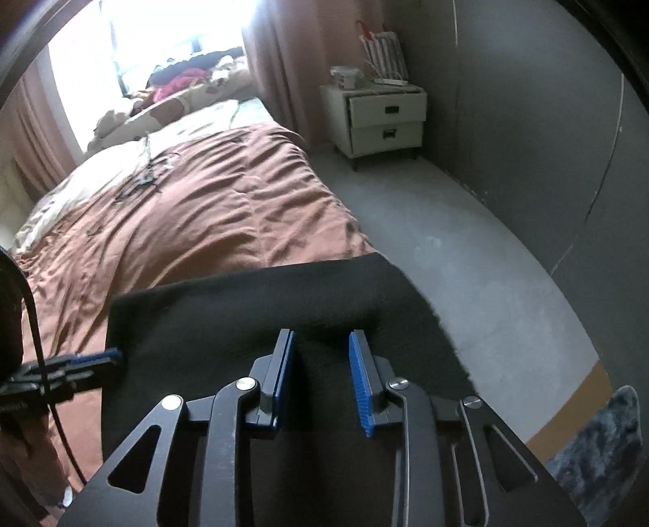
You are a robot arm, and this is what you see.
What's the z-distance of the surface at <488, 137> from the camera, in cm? I'd say 95.1 cm.
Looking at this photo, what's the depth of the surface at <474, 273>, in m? About 0.903 m from the camera.
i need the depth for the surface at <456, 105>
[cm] 103.5 cm or so.
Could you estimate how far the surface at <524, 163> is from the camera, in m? Close to 0.814 m.
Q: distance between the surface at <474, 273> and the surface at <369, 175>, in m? About 0.850 m, straight-line.
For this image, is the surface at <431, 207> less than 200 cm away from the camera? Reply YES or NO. YES
